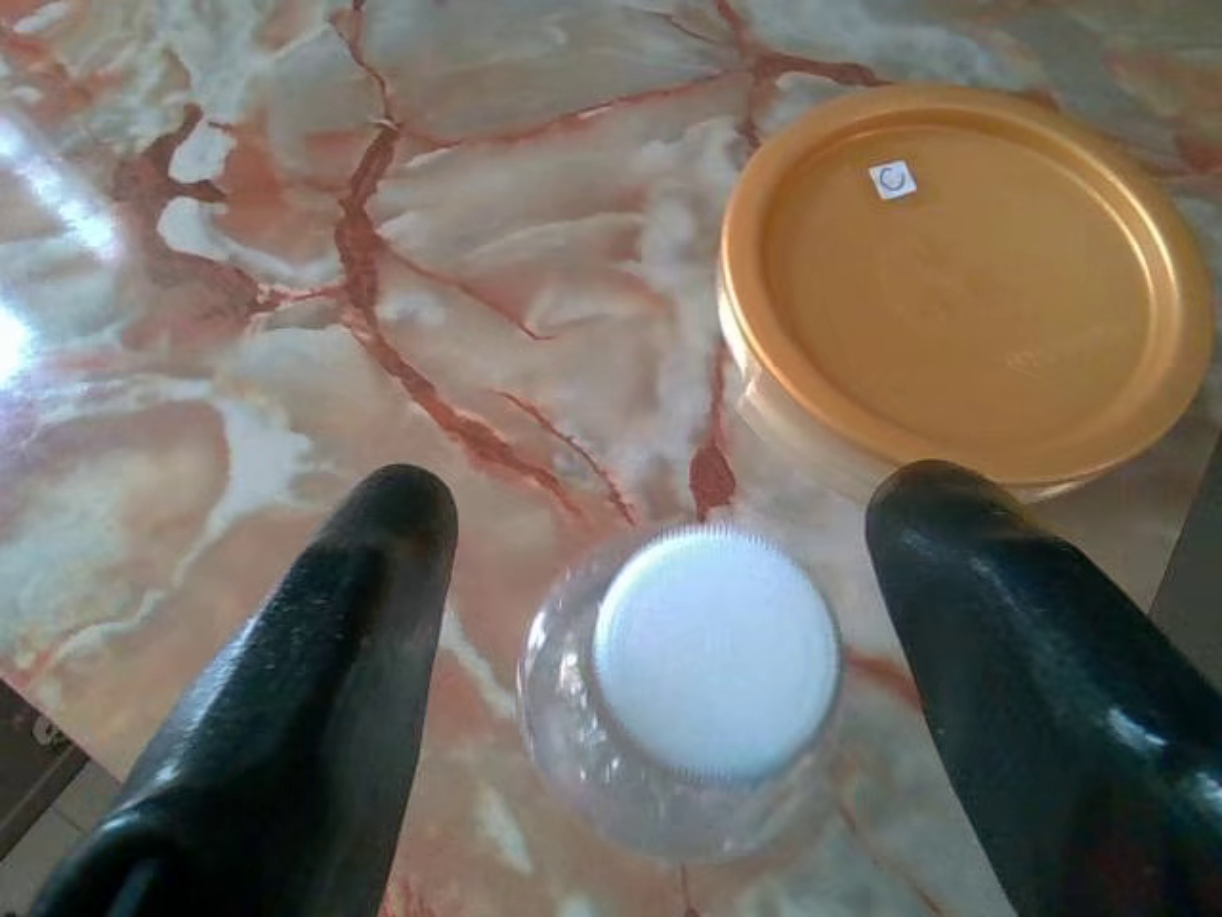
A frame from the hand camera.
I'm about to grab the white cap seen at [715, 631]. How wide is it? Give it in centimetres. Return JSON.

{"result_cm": 2.8}

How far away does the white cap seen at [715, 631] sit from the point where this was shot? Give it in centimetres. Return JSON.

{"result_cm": 8.7}

